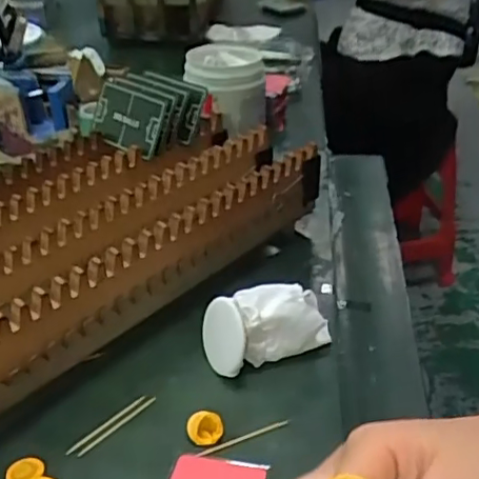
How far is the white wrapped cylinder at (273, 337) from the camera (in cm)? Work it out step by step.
Edge pixels: (203, 345), (318, 306)
Real size ≈ 8.6 cm
Size in pixels = sqrt((318 - 203)^2 + (345 - 306)^2) = 121 px
Focal length ≈ 610 px
Distance from the camera = focal length * real size / size in pixels = 610 * 8.6 / 121 = 43.4 cm
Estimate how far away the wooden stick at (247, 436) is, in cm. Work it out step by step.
Edge pixels: (198, 455), (288, 421)
Real size ≈ 6.0 cm
Size in pixels = sqrt((288 - 198)^2 + (455 - 421)^2) = 96 px
Distance from the camera = focal length * real size / size in pixels = 610 * 6.0 / 96 = 38.1 cm
